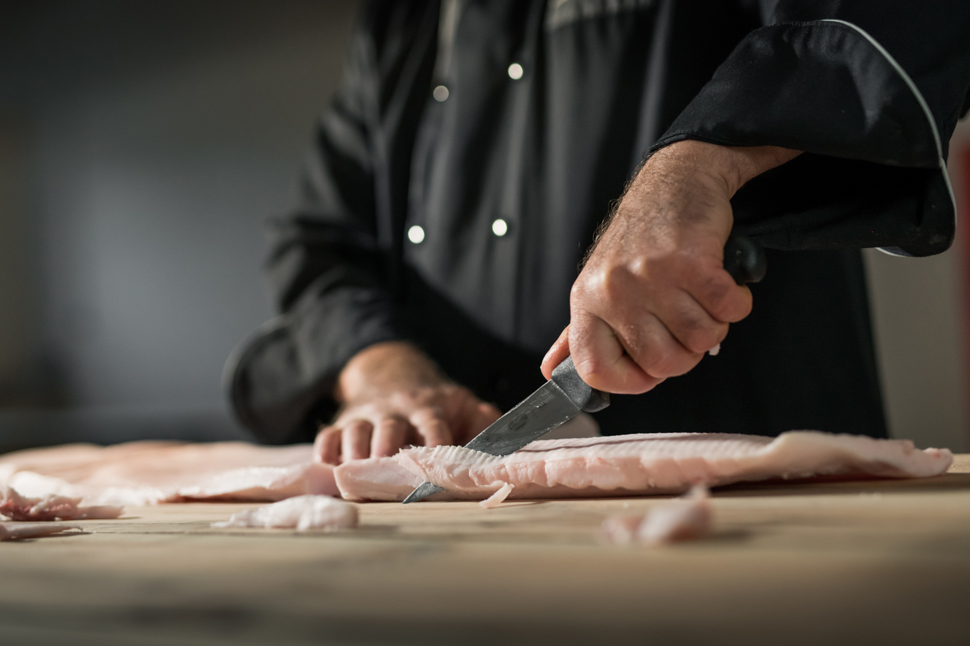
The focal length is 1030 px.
point (967, 48) z distance from camera	658 mm.
est. distance the rolled-up sleeve cuff at (837, 139) to the knife at (575, 389)	223 mm.
the knife at (575, 389) depth	668 mm.
estimated depth of the pale pink fillet at (634, 465)	592 mm.
nearer the camera, point (895, 60) or point (608, 75)	Point (895, 60).
depth reading for the rolled-up sleeve cuff at (837, 139)	626 mm.
depth of the small meat scrap at (298, 514)	555 mm.
point (582, 320) distance from viewpoint	632 mm.
